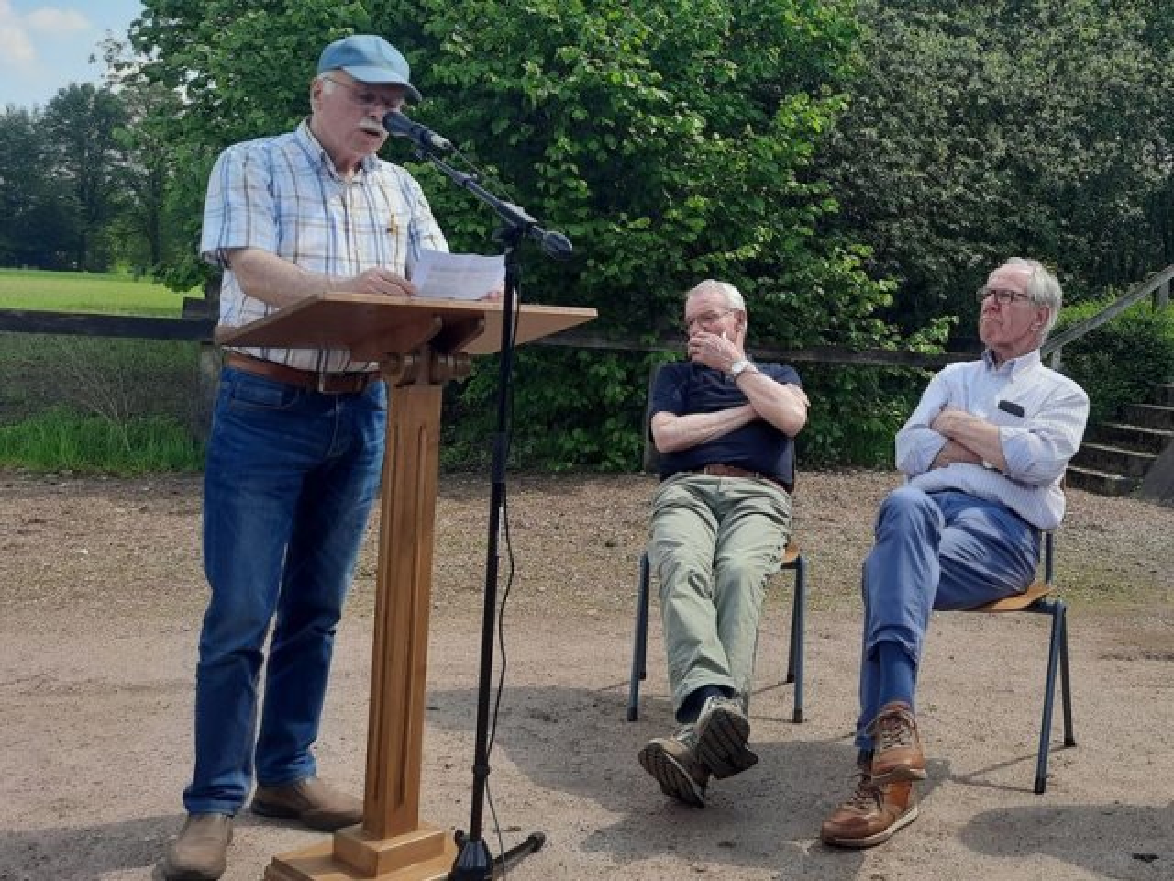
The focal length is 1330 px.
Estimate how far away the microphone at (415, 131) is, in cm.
286.9
